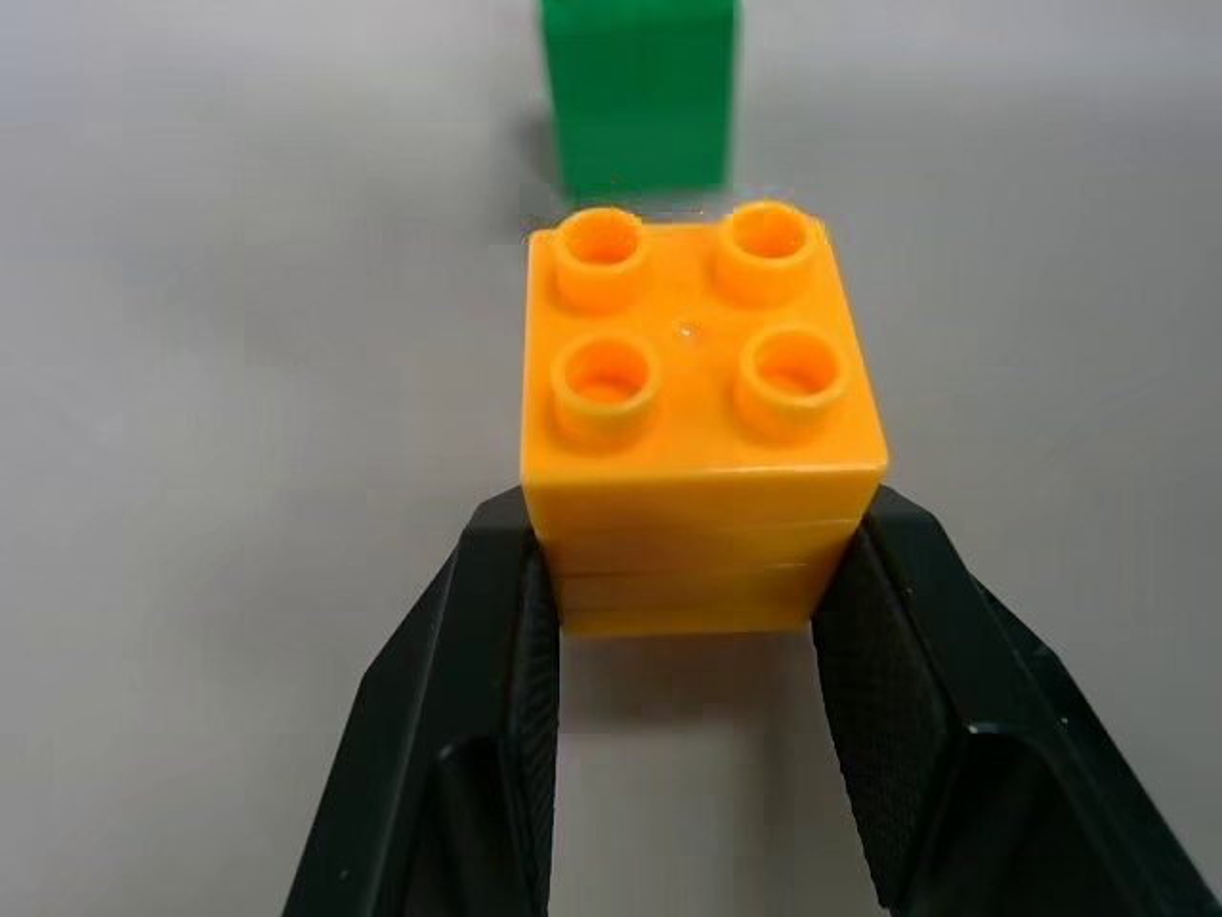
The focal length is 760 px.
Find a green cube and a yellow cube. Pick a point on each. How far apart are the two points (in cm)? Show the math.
Green cube: pixel (638, 85), depth ≈ 12.3 cm
Yellow cube: pixel (697, 430), depth ≈ 7.1 cm
Gap in the image plane ≈ 5.9 cm
Depth gap = 12.3 - 7.1 = 5.2 cm
Total distance = √(gap in the image plane² + depth gap²) = √(5.9² + 5.2²) = 7.9 cm
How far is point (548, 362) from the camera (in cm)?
7.7
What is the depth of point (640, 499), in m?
0.071
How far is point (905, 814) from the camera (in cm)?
6.5
